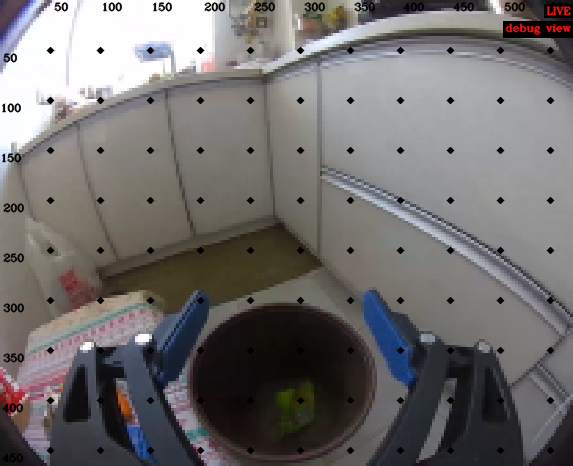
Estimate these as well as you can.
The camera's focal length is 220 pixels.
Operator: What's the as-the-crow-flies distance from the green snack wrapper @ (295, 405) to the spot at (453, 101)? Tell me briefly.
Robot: Approximately 64.4 cm.
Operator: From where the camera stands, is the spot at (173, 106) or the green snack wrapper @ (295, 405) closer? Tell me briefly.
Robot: Should be the green snack wrapper @ (295, 405).
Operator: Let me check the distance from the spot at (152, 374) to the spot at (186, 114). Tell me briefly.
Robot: It comes to 89.4 cm.
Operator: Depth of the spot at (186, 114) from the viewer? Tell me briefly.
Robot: 70.4 cm from the camera.
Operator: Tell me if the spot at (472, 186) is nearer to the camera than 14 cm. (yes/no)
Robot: No
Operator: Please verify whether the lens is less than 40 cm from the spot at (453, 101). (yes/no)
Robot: Yes
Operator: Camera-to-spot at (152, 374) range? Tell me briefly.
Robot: About 5.2 cm from the camera.
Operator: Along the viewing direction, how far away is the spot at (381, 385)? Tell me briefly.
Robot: That's 43.5 cm.
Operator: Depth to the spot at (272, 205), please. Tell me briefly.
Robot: Close to 107.6 cm.
